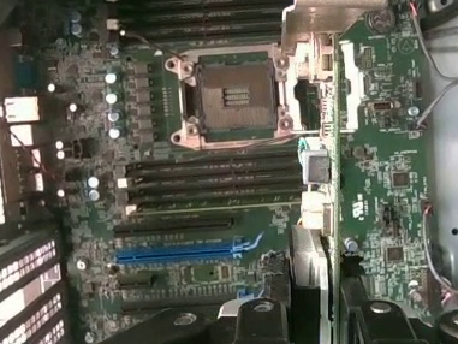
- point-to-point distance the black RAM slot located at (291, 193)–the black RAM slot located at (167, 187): 0.09 m
